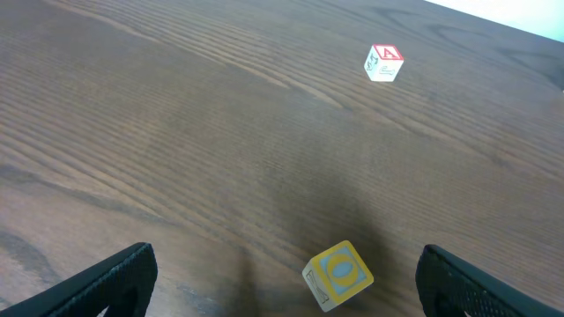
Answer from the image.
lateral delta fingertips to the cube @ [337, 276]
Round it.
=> right 0.03 m
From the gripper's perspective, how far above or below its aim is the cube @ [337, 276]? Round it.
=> down 0.07 m
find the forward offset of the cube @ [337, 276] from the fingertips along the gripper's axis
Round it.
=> 0.05 m
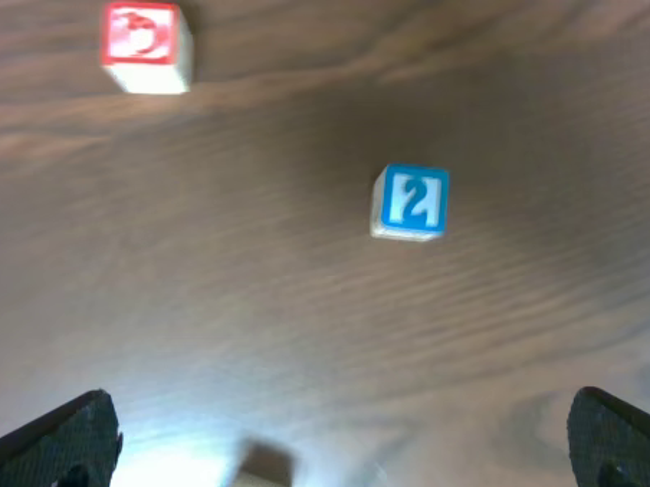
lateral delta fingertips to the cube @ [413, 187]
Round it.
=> right 0.03 m
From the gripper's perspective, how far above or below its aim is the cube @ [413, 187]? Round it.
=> up 0.01 m
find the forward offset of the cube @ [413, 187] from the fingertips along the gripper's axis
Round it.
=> 0.13 m
